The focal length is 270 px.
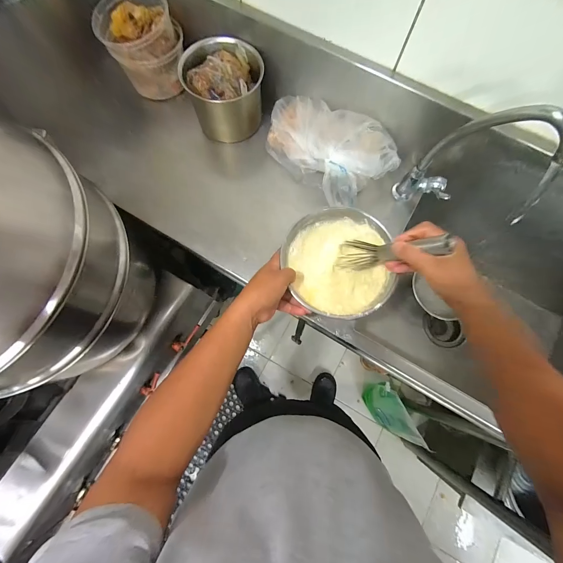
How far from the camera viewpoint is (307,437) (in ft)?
1.15

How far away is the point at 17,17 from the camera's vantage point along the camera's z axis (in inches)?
19.25

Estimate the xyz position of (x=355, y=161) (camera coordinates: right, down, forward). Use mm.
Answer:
(131, -211, 470)

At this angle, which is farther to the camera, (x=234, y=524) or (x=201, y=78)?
(x=201, y=78)

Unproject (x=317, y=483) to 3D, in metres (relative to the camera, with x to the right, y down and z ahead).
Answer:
(0.036, 0.202, 0.267)

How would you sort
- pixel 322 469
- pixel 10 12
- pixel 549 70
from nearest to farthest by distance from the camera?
pixel 322 469, pixel 549 70, pixel 10 12

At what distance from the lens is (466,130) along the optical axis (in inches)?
15.82

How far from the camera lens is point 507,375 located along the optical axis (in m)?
0.30

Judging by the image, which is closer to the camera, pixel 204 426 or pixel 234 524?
pixel 234 524

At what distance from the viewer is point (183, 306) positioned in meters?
0.67

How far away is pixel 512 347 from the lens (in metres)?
0.30

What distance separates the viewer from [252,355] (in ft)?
4.31

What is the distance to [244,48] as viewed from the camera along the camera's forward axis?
0.52 meters

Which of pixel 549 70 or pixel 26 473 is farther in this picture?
pixel 26 473

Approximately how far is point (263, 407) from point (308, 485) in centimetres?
105.0

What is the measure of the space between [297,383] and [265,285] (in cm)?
102.7

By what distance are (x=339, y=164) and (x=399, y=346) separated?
49.4 cm

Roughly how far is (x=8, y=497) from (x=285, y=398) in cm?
92.6

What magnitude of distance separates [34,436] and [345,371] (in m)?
1.11

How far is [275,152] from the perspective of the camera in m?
0.55

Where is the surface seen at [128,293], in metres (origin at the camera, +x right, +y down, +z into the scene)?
(-0.329, 0.025, 0.573)

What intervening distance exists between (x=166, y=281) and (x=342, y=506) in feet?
1.78

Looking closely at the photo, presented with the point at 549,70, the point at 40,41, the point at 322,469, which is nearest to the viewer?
the point at 322,469
